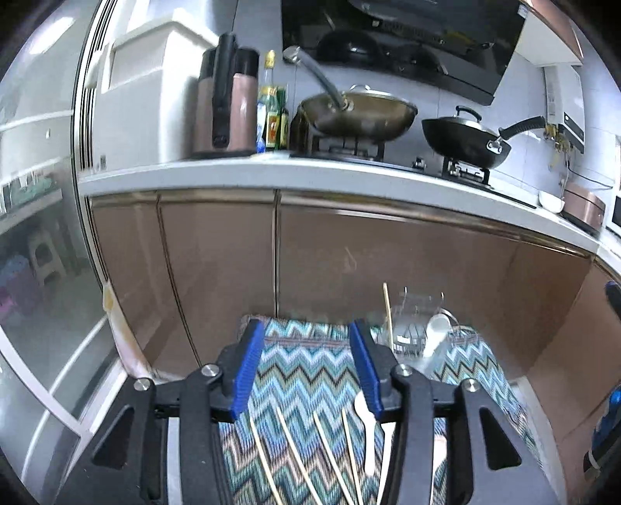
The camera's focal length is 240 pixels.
Q: How distant is pixel [382, 400] from pixel [428, 280] in millimetres?
A: approx 467 mm
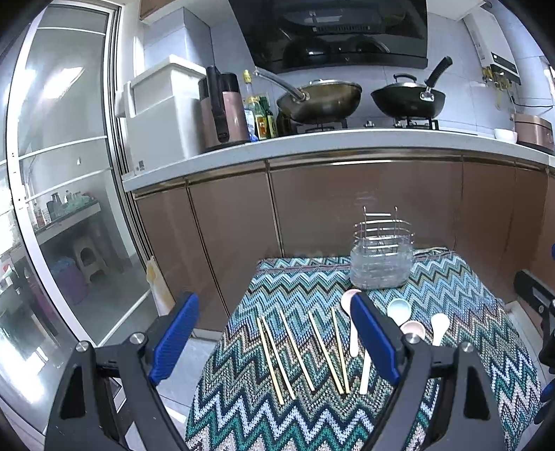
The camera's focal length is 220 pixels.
Q: How distant is pixel [168, 179] from pixel [163, 253] in millimetres?
A: approx 296 mm
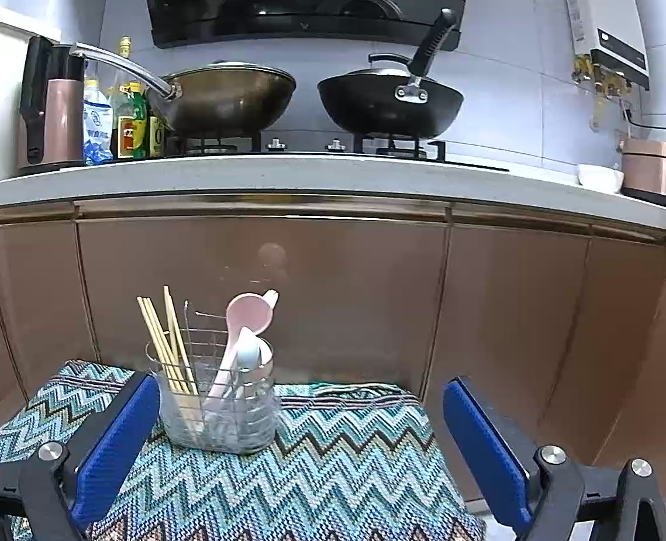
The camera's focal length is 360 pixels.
Q: How distant is pixel [429, 529] from pixel [224, 403] in millimetres?
A: approx 258 mm
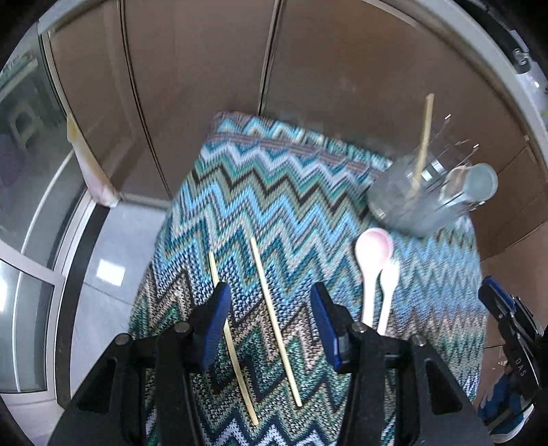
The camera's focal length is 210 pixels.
Q: How distant is pixel [101, 191] from pixel [276, 328] in millimetres?
A: approx 834 mm
